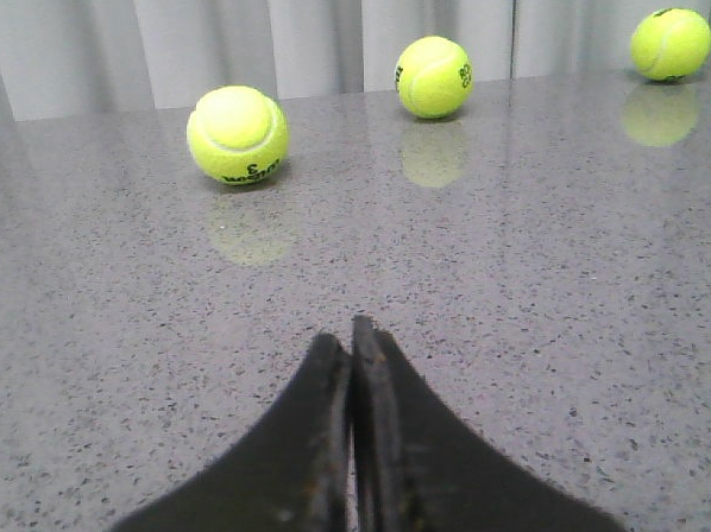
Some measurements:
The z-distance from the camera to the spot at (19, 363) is 26.0 cm.
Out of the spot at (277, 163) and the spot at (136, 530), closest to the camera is the spot at (136, 530).
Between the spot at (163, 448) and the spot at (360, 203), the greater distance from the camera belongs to the spot at (360, 203).
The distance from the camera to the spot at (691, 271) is 27.2 cm.
